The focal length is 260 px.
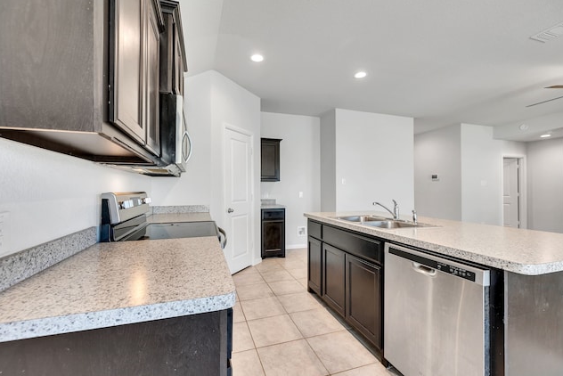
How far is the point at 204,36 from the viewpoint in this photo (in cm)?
249

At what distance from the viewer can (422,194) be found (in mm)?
6844

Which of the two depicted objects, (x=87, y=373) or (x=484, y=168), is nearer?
(x=87, y=373)

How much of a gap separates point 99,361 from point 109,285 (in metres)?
0.19

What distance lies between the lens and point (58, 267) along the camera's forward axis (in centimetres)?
92

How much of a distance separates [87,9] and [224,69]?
9.63 ft

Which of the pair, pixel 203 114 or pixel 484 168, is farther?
pixel 484 168

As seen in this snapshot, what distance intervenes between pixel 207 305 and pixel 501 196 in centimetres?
771

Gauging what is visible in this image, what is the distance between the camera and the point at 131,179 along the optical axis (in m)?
2.25

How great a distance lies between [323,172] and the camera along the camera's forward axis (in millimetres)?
5239

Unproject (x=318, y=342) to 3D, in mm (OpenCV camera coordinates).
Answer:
(285, 1195, 2033)

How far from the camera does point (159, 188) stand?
10.4ft

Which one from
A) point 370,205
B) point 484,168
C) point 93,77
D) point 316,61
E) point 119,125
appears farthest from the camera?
point 484,168

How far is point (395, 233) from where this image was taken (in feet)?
5.36

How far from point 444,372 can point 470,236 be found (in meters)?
0.73

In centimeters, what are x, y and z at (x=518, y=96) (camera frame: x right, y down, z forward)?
(376, -145, 418)

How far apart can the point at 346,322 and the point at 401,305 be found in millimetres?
881

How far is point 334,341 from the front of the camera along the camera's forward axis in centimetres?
204

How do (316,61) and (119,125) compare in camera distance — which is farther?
(316,61)

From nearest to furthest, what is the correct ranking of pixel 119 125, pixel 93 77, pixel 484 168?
pixel 93 77 < pixel 119 125 < pixel 484 168

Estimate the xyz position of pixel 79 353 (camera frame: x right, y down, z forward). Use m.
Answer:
(-0.49, 0.40, 0.64)

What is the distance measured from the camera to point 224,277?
827 mm

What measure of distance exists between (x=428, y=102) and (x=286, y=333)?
4.31 meters
